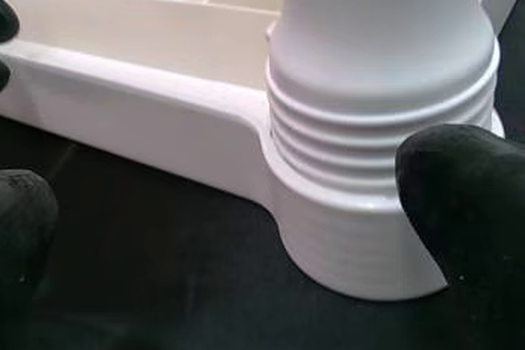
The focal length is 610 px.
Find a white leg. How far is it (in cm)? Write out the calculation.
Location: (383, 43)
Opposite edges: (273, 30), (491, 32)
Size in the image = √((491 - 273)² + (32 - 30)²) = 218 px
Real size ≈ 4.2 cm
Depth = focal length · real size / size in the image = 610 · 4.2 / 218 = 11.8 cm
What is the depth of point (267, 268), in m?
0.164
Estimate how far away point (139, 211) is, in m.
0.189
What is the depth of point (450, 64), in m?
0.112
